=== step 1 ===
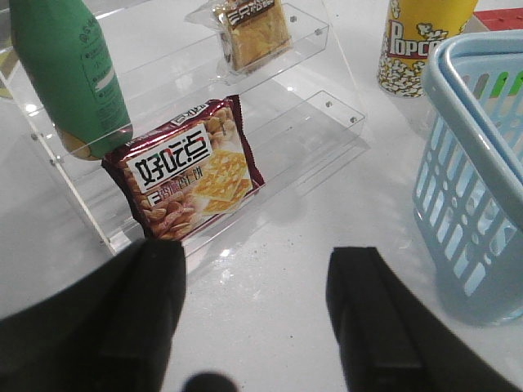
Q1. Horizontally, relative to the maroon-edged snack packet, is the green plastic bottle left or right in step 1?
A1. Left

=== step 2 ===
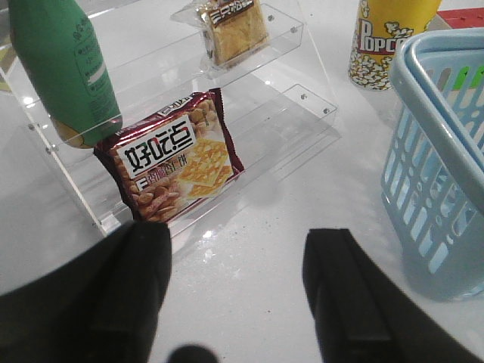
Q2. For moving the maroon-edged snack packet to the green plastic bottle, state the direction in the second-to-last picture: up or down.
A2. Up

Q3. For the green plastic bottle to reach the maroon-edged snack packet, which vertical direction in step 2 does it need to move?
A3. Down

